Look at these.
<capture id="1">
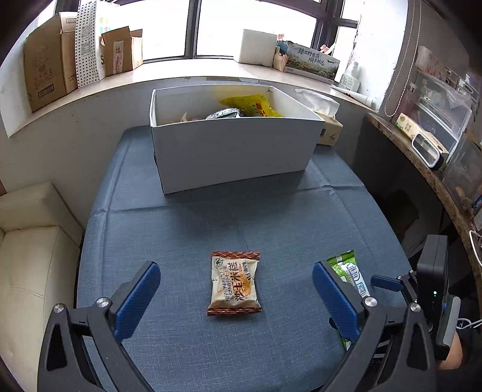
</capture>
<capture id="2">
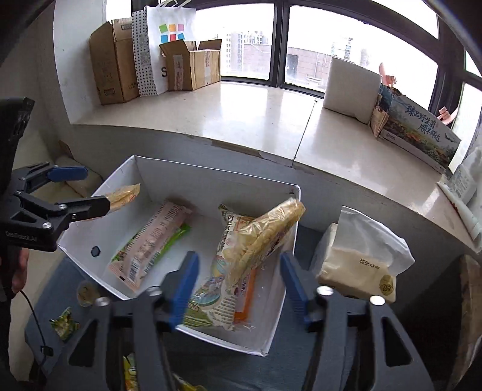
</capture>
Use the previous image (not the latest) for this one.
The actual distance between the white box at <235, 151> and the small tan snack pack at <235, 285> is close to 0.188 m.
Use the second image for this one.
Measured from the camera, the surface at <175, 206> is 0.312 m away.
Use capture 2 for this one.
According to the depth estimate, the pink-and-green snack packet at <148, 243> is 0.262 m from the camera.
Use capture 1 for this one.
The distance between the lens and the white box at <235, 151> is 0.270 m.
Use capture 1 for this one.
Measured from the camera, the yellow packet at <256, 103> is 0.307 m away.
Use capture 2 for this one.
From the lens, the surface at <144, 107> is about 0.464 m away.
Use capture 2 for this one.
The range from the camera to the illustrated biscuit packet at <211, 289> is 0.199 m.
